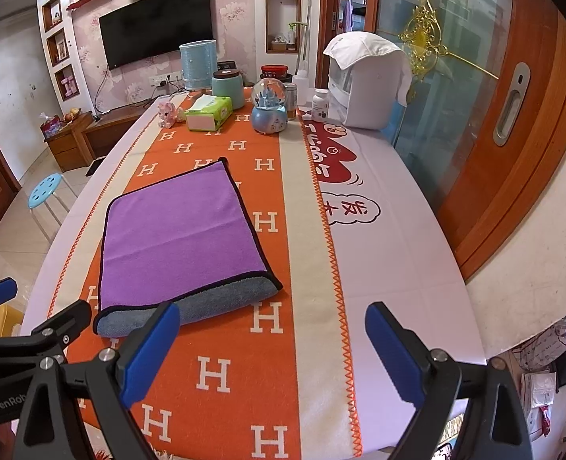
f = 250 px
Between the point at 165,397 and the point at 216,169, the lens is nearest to the point at 165,397.
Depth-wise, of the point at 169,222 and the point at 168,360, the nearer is the point at 168,360.
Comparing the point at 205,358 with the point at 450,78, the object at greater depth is the point at 450,78.
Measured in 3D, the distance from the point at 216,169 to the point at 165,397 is 451 mm.
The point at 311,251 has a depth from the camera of 393 mm.
